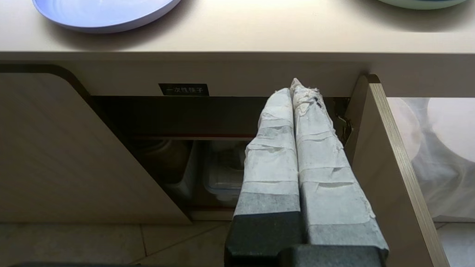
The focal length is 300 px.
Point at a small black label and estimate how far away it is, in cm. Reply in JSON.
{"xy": [183, 89], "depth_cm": 40.8}
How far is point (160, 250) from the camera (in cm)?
103.1
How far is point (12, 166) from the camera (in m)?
0.62
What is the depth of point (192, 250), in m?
1.03
